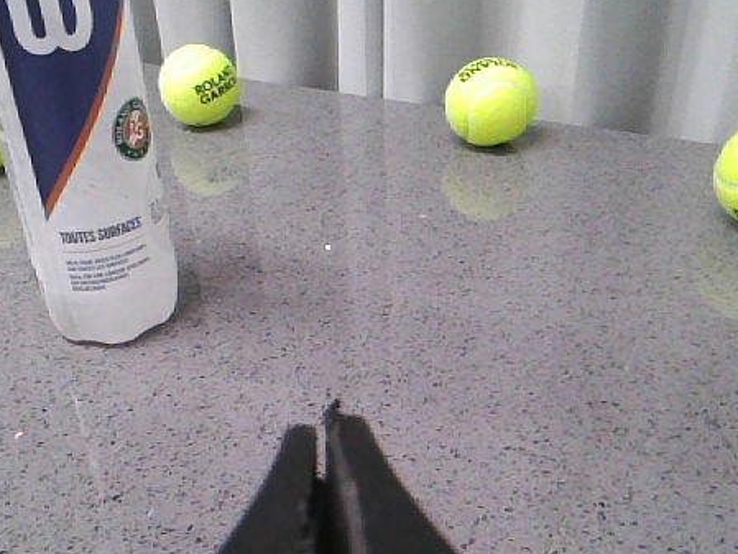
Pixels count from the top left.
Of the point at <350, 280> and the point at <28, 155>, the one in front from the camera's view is the point at <28, 155>.
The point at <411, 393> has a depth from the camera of 391 mm.
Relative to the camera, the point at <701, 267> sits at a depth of 487 mm.
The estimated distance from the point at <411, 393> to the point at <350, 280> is 107 mm.
